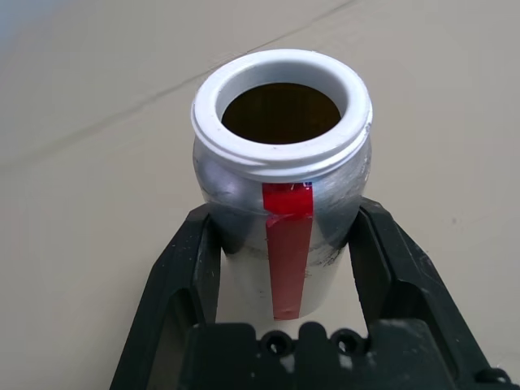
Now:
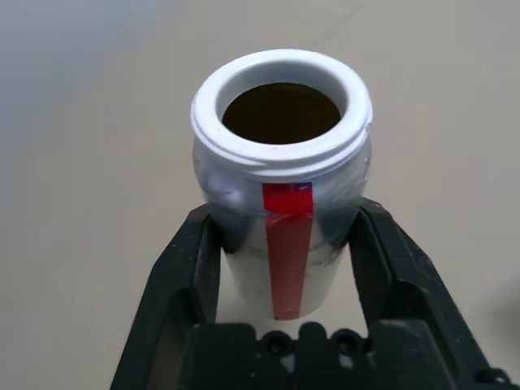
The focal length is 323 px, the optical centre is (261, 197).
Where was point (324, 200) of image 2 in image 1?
moved
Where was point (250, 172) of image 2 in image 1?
moved
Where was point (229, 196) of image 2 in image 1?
moved
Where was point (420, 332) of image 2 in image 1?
on the gripper
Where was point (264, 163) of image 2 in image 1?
moved
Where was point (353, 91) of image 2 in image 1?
on the gripper
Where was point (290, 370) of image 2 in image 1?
on the gripper
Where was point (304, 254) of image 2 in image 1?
on the gripper
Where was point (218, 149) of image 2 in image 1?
moved
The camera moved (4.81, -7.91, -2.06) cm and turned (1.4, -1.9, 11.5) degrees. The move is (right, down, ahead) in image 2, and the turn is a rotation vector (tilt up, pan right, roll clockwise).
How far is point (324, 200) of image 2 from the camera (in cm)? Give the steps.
In image 1: it moved, so can't triangulate
Estimated depth ≈ 8.2 cm
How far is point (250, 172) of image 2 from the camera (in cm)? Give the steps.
In image 1: it moved, so can't triangulate
Estimated depth ≈ 7.7 cm
